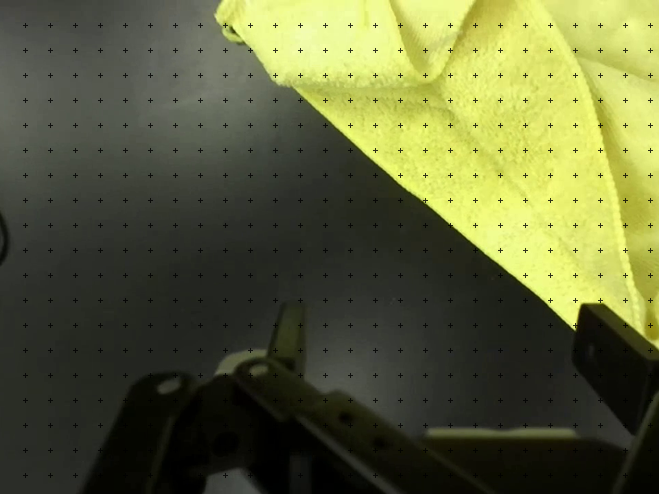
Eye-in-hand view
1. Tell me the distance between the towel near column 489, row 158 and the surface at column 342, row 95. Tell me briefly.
About 3.1in, straight-line.
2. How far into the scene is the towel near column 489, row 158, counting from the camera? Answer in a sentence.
The depth is 9.3in.
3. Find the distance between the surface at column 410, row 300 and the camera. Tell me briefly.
11.0in or so.
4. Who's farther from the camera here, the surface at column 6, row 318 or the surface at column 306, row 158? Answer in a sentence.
The surface at column 6, row 318 is further.
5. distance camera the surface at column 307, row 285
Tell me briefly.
About 12.0in.
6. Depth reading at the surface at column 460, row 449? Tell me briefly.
Estimated at 3.6in.
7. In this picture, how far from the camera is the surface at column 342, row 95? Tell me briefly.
10.0in.
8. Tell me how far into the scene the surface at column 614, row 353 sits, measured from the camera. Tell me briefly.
Close to 5.3in.
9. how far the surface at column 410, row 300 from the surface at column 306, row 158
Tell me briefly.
~3.9in
